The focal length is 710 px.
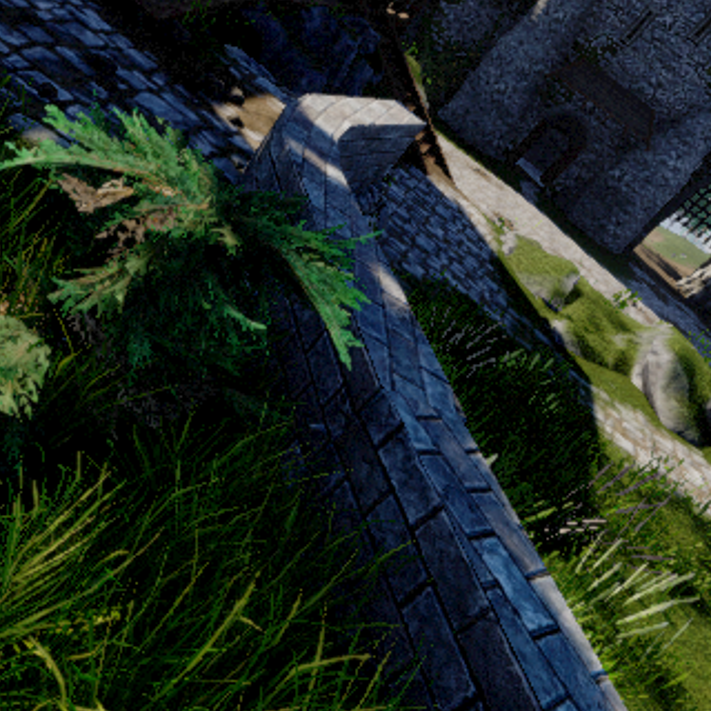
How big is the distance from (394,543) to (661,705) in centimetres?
633

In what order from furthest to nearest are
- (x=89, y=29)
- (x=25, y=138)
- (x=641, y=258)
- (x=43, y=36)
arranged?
1. (x=641, y=258)
2. (x=89, y=29)
3. (x=43, y=36)
4. (x=25, y=138)

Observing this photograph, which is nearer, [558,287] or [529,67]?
[558,287]

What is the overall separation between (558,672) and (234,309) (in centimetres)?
152

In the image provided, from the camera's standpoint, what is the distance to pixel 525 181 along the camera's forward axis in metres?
40.5

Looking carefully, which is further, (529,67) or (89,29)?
(529,67)

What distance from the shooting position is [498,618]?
97.2 inches

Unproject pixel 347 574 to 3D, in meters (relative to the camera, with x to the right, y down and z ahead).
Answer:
(-0.06, 0.87, 3.00)

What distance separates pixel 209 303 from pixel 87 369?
0.66m

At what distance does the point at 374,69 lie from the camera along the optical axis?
15.6 metres

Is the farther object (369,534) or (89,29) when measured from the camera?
(89,29)

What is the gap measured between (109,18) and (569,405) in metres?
9.20

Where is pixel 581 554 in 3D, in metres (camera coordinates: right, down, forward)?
(2.26, 2.06, 8.34)

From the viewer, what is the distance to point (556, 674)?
2.46 metres

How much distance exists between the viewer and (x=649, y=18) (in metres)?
37.0

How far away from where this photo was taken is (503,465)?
908cm

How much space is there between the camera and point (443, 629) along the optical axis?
2610 mm

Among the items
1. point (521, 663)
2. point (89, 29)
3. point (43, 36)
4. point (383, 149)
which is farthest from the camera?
point (383, 149)

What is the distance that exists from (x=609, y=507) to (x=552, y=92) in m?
33.5

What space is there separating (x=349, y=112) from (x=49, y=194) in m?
3.44

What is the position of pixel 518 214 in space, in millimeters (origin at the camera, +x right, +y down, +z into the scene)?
(6622, -6147, 31884)

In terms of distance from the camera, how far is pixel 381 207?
27.0 ft

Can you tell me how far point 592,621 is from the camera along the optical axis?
819cm
